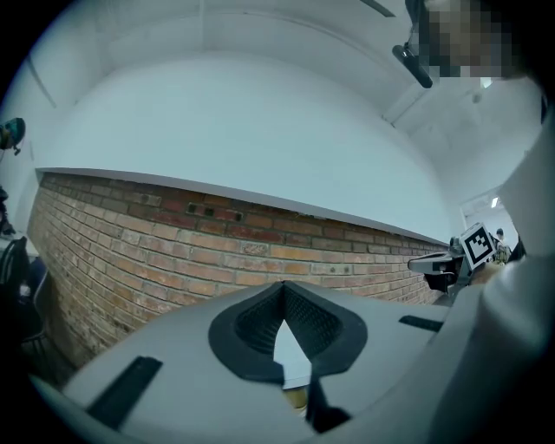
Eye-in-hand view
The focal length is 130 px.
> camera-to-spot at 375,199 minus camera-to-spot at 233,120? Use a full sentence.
The spot at 375,199 is farther from the camera than the spot at 233,120 by 9.9 centimetres.
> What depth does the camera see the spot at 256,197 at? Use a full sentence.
Seen from the camera, the spot at 256,197 lies at a depth of 45.1 centimetres.
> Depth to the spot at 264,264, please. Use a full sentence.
The spot at 264,264 lies at roughly 50.1 centimetres from the camera.
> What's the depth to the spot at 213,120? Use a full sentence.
The estimated depth of the spot at 213,120 from the camera is 44.8 centimetres.
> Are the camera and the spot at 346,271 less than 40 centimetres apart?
no
